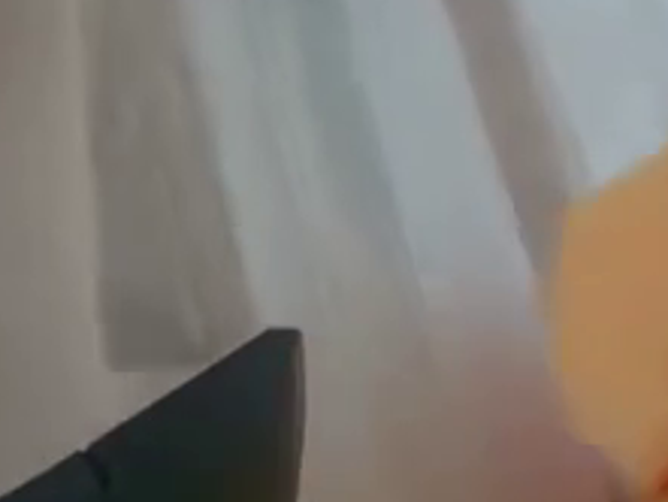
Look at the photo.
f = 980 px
**Question:** Estimate depth: pixel (7, 131). Give it in centimetres. Round it. Number only.
**Answer:** 25

**Question:** In three-dimensional space, how far apart are pixel (146, 249) and pixel (7, 131)? Give it in centimetres. Round it. Number only.
**Answer:** 4

**Question:** Of the two, pixel (146, 249) and pixel (639, 77), which is closest to the camera?
**Answer:** pixel (146, 249)

**Question:** the depth at pixel (92, 55)? Give it in centimetres. Round it. Number only.
**Answer:** 27

**Question:** If you stretched a string from pixel (621, 485) straight to pixel (92, 55), how long would it be? Give it in centimetres. Round it. Number only.
**Answer:** 19

**Question:** How far away from the viewer does pixel (509, 222) sit? Give it in centimetres. Round it. Number only.
**Answer:** 31

